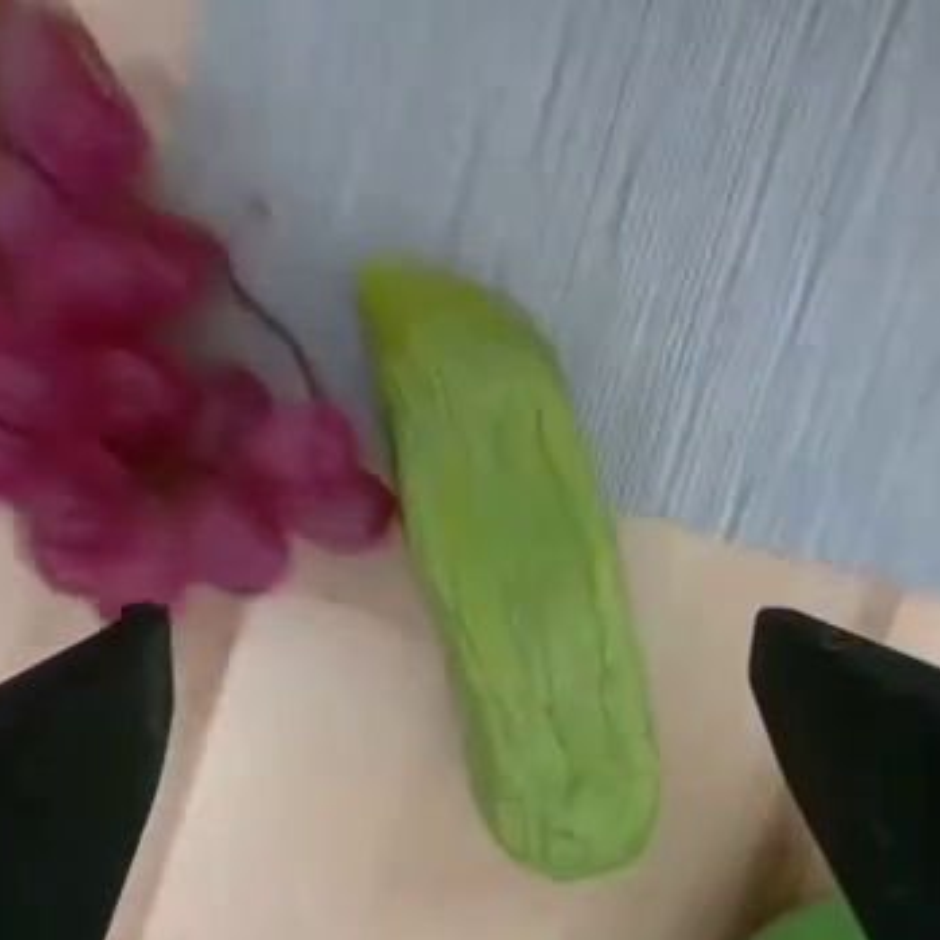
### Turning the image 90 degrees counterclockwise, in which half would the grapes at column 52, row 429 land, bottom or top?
bottom

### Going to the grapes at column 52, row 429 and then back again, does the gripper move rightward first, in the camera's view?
no

